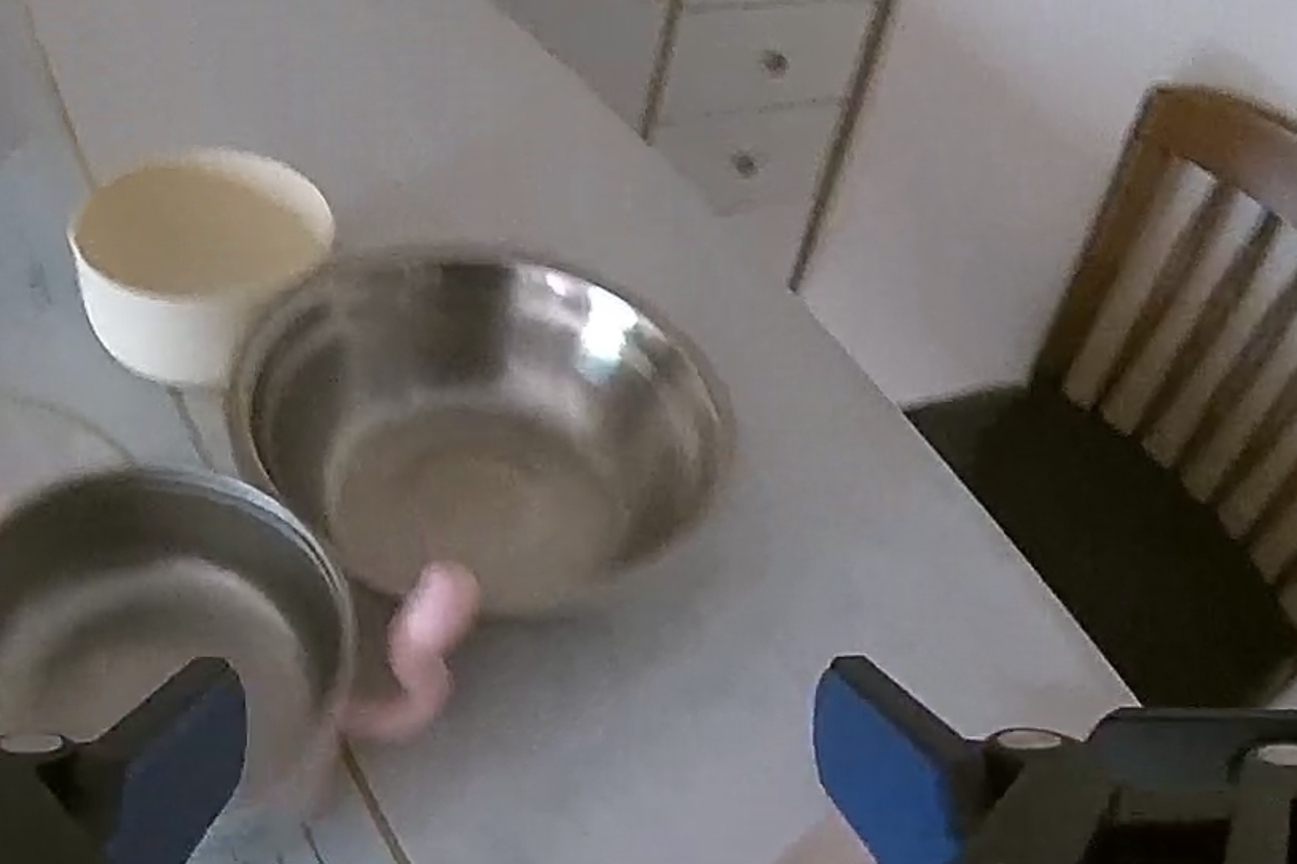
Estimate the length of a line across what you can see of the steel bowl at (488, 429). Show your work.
Actual span: about 18.3 cm
Edges: (231, 386), (724, 473)
Span in pixels = sqrt((724 - 231)^2 + (473 - 386)^2) = 501 px
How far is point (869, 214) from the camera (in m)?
1.43
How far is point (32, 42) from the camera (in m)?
0.70
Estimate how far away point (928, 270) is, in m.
1.36
